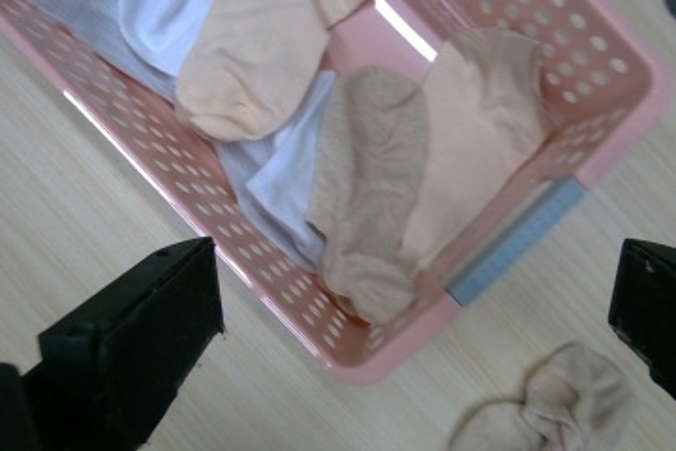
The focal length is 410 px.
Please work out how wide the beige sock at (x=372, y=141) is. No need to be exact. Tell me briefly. Edge to edge, the beige sock at (x=372, y=141) spans 0.06 m.
